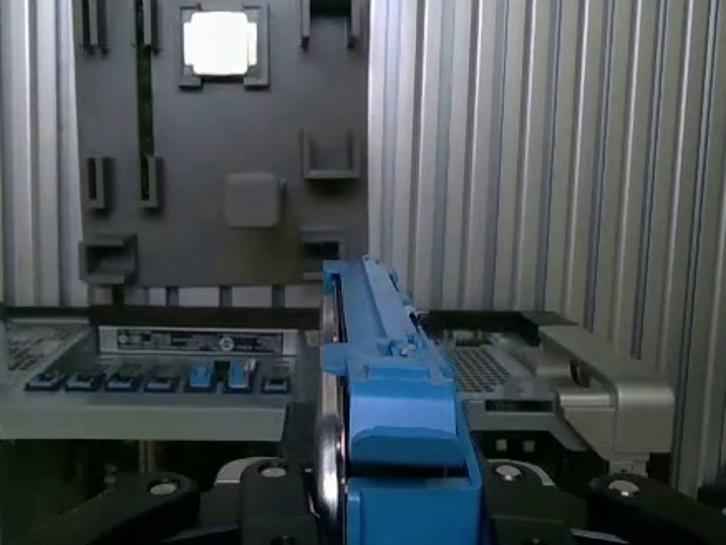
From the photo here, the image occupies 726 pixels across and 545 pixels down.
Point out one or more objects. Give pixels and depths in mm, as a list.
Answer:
- disk (392, 428): 113 mm

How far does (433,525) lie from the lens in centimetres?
10.9

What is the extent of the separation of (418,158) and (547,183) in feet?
0.324

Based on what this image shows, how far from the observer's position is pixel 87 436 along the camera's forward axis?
1.034ft

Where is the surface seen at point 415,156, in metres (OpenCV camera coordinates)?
(0.038, -0.085, 0.478)

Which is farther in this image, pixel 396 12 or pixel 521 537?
pixel 396 12

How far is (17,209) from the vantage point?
452 millimetres

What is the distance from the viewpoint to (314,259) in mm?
463

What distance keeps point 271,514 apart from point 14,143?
1.424ft

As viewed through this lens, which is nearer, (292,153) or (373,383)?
(373,383)

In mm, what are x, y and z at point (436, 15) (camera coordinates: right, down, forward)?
(52, -183, 460)

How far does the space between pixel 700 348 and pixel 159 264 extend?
415 millimetres

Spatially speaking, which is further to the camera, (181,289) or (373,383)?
(181,289)

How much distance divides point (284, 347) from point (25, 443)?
0.176 metres

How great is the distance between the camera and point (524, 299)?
1.639ft

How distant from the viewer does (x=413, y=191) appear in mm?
481

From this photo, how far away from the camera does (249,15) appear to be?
17.08 inches

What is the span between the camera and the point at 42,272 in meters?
0.462
